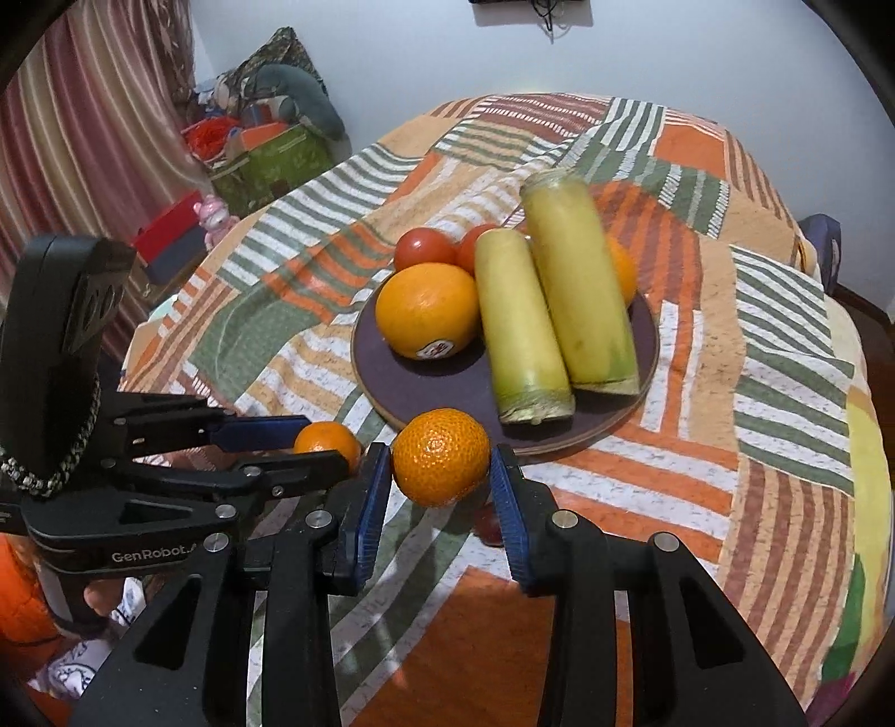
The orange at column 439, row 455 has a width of 35 millimeters.
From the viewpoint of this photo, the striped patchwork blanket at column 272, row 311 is 270 millimeters away.
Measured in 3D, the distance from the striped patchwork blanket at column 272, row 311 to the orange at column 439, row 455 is 227 millimeters.
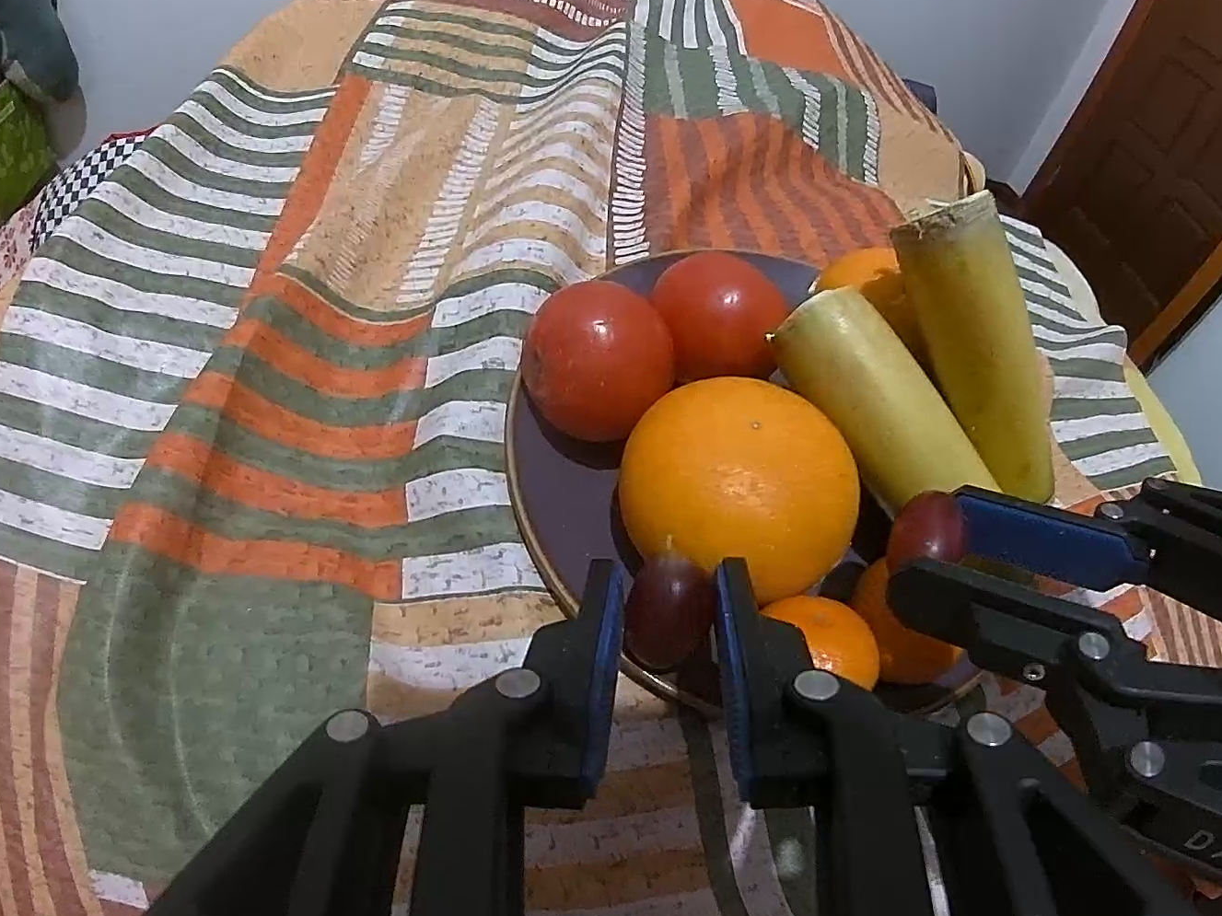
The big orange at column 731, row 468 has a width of 60 millimeters.
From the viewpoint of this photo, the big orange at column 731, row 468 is 128 millimeters away.
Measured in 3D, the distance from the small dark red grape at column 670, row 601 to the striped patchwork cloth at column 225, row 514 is 133 millimeters.
